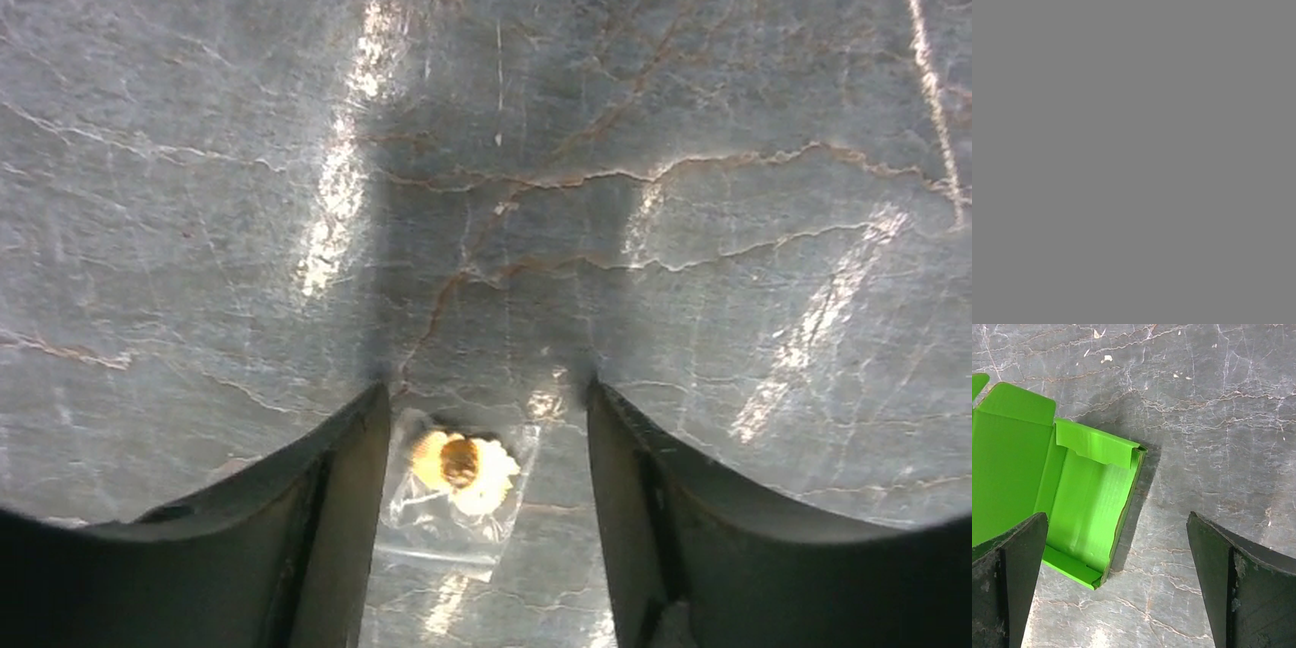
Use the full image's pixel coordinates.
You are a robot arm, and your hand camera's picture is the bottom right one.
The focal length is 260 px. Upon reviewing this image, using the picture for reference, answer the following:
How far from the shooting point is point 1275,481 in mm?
192

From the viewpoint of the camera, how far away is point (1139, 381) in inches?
8.73

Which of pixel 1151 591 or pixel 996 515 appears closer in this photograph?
pixel 996 515

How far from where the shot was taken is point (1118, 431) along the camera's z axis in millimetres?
231

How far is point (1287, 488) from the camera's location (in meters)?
0.189

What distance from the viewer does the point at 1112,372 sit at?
23.0cm

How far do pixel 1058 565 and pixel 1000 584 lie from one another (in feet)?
0.498

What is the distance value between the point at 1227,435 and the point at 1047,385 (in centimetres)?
17.4

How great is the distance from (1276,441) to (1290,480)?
2.9cm

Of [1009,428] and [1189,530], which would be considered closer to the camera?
[1189,530]

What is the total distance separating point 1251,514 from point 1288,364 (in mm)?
107

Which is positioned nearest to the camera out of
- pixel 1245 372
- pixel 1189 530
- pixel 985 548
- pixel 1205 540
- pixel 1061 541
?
pixel 985 548

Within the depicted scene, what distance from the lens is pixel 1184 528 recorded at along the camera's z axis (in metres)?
0.216

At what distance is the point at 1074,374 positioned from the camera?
0.243 metres

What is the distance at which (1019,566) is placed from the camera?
0.348 ft

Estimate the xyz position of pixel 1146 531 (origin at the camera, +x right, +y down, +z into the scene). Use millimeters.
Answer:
(10, 39, 227)

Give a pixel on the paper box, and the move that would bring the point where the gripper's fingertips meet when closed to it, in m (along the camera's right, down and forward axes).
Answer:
(1007, 472), offset (-0.082, -0.028, 0.039)

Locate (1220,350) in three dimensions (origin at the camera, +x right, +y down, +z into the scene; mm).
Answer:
(64, -101, 199)
